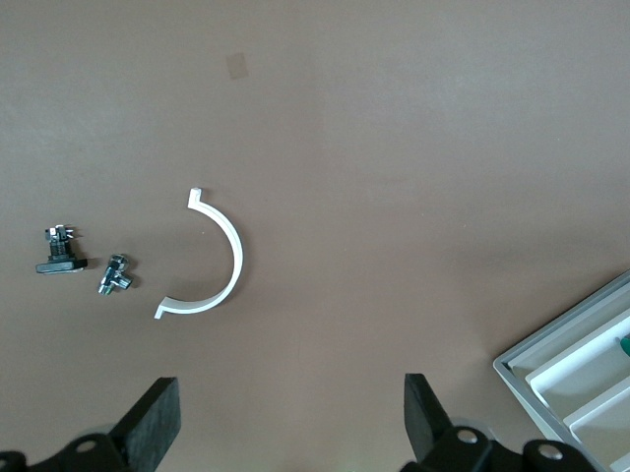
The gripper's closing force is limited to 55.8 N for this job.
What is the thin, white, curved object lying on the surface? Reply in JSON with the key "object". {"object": "a white C-shaped piece with short bent ends"}
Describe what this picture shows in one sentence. A plain brownish-grey surface holds a curved white piece and two small dark fittings, with part of a grey-edged white tray at the right and black gripper fingers at the bottom.
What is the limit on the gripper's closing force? The closing force is limited to 55.8 N.
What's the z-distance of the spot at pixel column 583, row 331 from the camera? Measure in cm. Approx. 53.8 cm
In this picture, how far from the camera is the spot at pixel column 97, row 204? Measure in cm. Approx. 51.9 cm
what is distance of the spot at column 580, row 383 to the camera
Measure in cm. Approx. 49.1 cm
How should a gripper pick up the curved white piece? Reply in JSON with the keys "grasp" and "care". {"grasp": "close the fingers across the thin band near the middle of its curve", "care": "use a gentle grip so the thin band does not bend or slip"}
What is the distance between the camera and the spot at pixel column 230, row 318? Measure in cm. Approx. 56.2 cm
